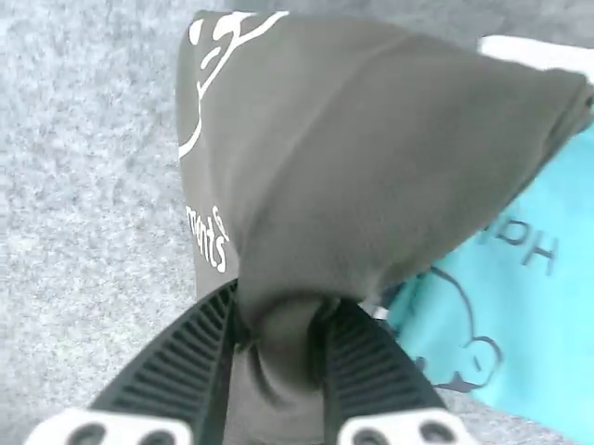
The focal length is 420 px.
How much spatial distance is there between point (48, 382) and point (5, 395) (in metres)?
0.03

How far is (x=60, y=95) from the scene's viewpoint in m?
0.22

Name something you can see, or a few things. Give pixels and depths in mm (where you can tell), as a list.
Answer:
- smooth teal shirt [520, 316]: 205 mm
- bunched dark shirt [371, 139]

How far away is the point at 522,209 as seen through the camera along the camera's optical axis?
0.20m

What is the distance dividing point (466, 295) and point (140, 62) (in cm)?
20.0

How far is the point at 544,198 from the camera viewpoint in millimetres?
193

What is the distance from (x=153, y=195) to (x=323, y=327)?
0.503 ft

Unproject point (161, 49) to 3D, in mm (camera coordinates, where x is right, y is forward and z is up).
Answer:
(-73, 212, 88)

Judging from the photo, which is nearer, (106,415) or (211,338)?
(106,415)

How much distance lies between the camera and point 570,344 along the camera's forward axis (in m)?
0.21

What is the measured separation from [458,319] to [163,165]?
0.17m

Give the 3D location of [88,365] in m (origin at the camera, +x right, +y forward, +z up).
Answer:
(-0.132, 0.255, -0.087)

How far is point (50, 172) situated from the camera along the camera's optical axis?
0.743 ft

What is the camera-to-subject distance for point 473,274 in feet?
0.67

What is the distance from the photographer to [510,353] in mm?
209

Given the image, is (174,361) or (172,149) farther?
(172,149)

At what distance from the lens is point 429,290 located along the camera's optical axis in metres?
0.20

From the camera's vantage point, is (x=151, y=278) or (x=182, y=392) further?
(x=151, y=278)
